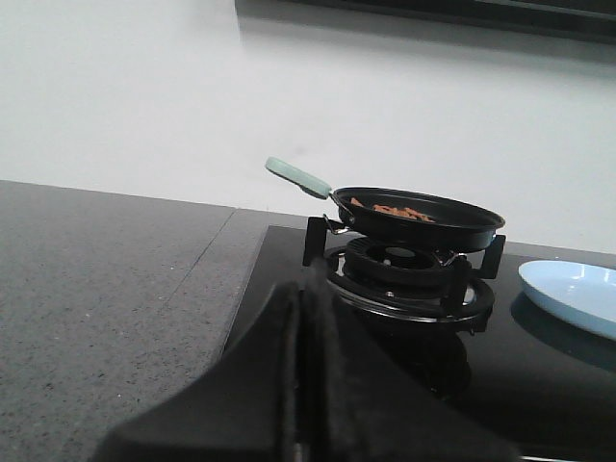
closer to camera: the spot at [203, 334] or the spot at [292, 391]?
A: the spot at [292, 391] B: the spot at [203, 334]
A
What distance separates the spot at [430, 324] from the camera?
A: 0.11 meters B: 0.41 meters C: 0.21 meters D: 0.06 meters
B
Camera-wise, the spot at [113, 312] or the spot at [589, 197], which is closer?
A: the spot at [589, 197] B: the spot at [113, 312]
B
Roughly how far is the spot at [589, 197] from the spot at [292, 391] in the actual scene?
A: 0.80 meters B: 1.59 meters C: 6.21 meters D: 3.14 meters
A
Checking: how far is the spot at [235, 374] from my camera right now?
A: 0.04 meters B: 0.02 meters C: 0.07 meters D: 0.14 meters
C
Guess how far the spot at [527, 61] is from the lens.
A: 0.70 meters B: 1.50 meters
A
